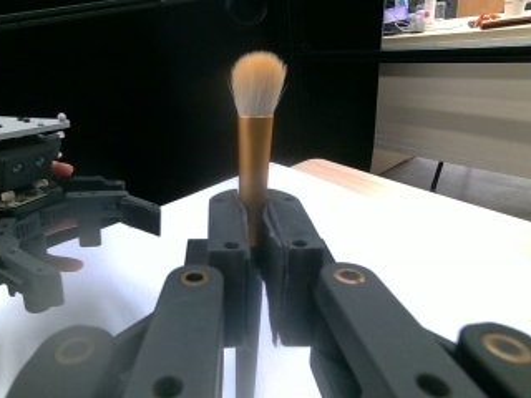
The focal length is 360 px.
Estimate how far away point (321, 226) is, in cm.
43.6
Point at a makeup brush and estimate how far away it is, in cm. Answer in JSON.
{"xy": [258, 68], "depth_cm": 8.0}
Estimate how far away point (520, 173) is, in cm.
126.8
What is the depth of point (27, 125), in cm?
25.0
